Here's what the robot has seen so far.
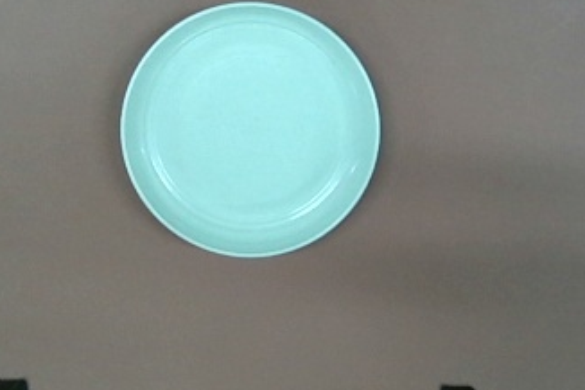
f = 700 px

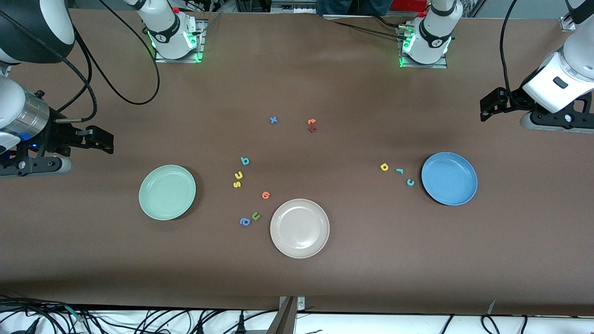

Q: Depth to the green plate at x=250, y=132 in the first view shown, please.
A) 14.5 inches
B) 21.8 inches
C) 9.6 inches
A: B)
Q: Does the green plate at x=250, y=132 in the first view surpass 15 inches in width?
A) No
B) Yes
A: A)
